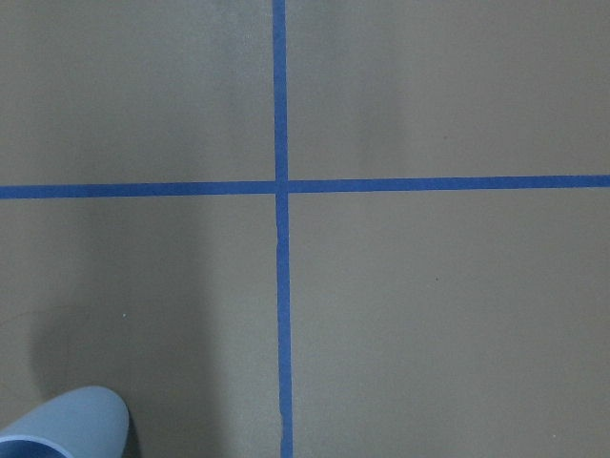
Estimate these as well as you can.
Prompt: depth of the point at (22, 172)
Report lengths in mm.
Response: Looks like 340 mm.

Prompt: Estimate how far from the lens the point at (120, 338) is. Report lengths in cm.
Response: Roughly 34.9 cm.

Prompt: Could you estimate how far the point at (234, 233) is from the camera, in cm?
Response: Looks like 35.3 cm.

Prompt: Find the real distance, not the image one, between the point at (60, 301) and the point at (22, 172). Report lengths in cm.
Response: roughly 10.4 cm

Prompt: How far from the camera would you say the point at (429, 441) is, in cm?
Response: Somewhere near 37.0 cm.

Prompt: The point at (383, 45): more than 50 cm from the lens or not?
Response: no

